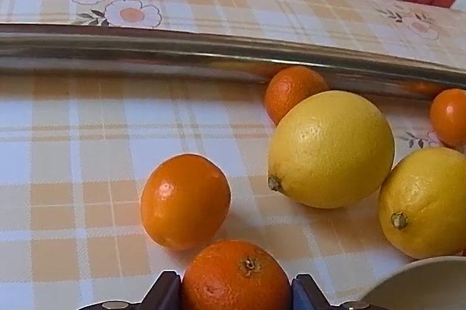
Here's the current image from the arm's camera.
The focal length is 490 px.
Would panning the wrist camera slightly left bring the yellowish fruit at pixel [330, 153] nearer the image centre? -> no
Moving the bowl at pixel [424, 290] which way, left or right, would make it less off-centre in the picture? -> left
